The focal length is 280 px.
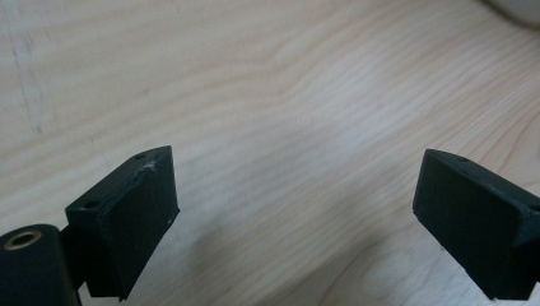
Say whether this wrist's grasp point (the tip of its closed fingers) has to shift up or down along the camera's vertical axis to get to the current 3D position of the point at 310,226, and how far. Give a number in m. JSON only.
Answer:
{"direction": "down", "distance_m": 0.023}

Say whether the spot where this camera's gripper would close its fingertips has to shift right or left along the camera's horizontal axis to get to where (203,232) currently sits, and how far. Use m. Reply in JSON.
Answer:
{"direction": "left", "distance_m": 0.037}

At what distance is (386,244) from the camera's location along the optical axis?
0.367 ft

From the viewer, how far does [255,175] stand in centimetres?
12.6

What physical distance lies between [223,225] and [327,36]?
125 mm

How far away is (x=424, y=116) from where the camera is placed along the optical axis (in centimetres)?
13.9

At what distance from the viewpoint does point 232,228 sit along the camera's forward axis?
115 mm

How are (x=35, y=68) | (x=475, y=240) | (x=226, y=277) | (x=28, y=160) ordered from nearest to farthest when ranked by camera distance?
(x=475, y=240)
(x=226, y=277)
(x=28, y=160)
(x=35, y=68)

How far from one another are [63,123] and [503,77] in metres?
0.236

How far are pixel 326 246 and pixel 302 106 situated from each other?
0.070 m

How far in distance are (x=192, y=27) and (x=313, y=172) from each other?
12.0 centimetres

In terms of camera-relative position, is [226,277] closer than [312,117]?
Yes

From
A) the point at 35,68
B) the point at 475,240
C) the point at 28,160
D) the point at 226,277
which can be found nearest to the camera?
the point at 475,240

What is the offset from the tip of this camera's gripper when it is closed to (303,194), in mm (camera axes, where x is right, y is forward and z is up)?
(5, 8, -11)

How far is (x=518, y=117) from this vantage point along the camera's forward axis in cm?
13.9

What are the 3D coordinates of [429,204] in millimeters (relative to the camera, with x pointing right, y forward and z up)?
(50, 86, -16)

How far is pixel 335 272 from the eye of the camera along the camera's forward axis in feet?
0.352

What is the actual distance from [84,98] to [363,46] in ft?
0.521

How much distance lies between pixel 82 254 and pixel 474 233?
0.313 feet

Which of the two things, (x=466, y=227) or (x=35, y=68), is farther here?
(x=35, y=68)

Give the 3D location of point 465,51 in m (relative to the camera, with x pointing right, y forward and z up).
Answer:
(0.113, 0.159, 0.059)

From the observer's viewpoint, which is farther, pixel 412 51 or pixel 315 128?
pixel 412 51

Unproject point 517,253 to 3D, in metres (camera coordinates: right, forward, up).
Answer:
(0.055, 0.061, -0.022)

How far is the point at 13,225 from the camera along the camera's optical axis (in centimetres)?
11.8

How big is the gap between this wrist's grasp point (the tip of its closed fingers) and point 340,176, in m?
0.025

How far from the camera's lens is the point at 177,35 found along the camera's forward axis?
0.553ft

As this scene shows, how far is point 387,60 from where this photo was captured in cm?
15.7
